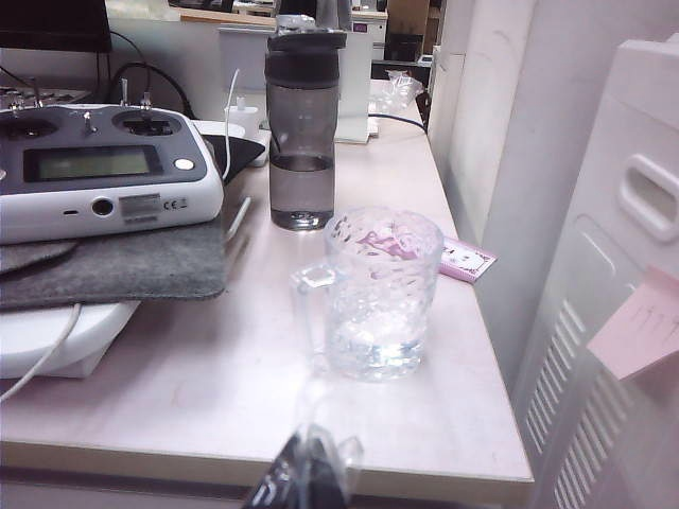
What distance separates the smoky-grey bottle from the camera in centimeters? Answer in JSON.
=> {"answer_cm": 43.2}
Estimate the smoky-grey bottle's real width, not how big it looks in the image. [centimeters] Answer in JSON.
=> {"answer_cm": 6.3}
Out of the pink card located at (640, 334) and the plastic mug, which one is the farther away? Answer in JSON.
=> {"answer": "pink card"}
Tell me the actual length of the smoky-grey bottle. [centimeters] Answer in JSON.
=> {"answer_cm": 19.4}
